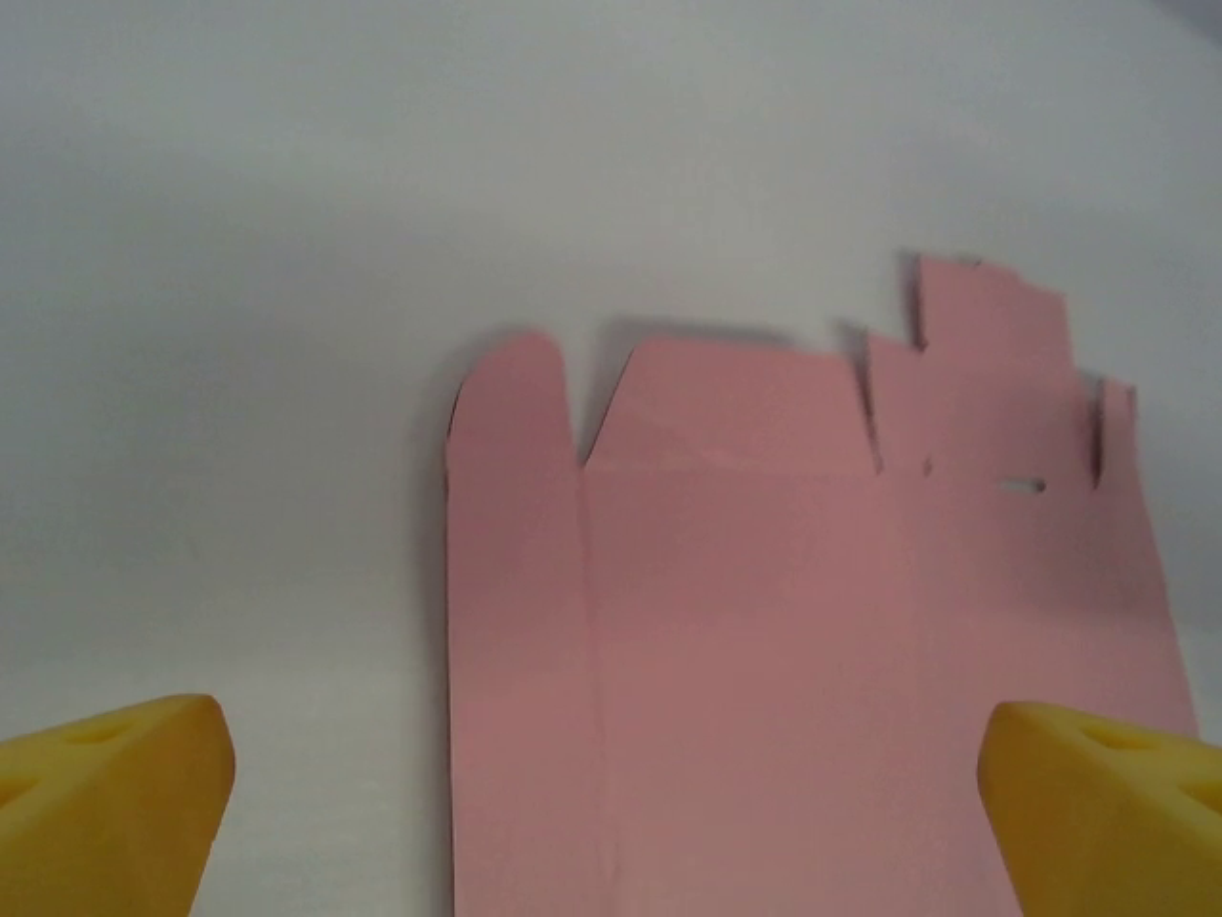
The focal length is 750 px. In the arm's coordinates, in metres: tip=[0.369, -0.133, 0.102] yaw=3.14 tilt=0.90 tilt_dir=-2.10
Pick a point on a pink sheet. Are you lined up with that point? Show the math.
Pink sheet: pixel (739, 639)
Going straight down, the gripper lands at: (403, 711)
Gap right in the image: about 0.095 m
Gap up in the image: about 0.018 m
Image right, in the arm's axes = (cos(yaw), sin(yaw)) = (cos(3.14), sin(3.14)) = (-1.000, 0.002)
Image up, in the arm's axes = (-sin(yaw), cos(yaw)) = (-0.002, -1.000)
Move = gap right * image right + gap up * image up = 0.095 * (-1.000, 0.002) + 0.018 * (-0.002, -1.000) = (-0.095, -0.018) m
Goal = tip + move = (0.369, -0.133) + (-0.095, -0.018) = (0.274, -0.151) m
Length of the move = sqrt((-0.095)^2 + (-0.018)^2) = 0.097 m
Lined up (within 0.02 m)? 0.097 >= 0.02, so no
